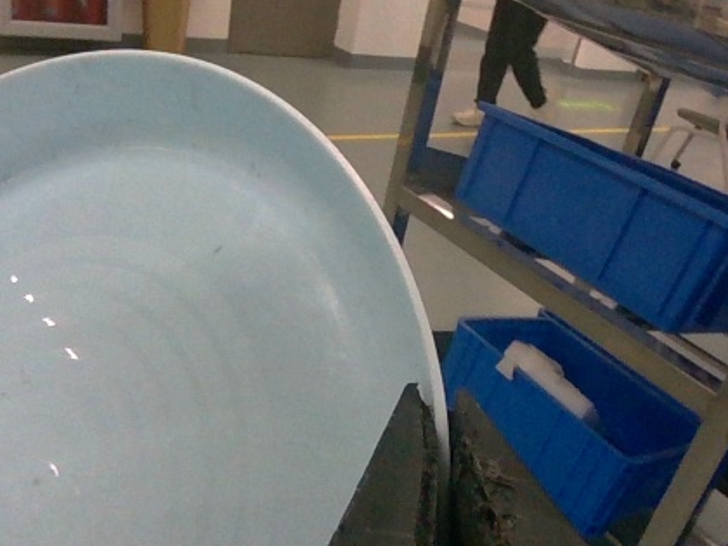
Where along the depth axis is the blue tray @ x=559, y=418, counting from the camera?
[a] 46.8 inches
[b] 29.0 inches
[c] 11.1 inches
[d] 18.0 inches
[a] 46.8 inches
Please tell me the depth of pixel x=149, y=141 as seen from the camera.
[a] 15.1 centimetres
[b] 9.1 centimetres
[a] 15.1 centimetres
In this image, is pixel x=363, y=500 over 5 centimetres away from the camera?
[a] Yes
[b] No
[a] Yes
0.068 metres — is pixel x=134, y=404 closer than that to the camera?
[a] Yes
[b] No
[b] No
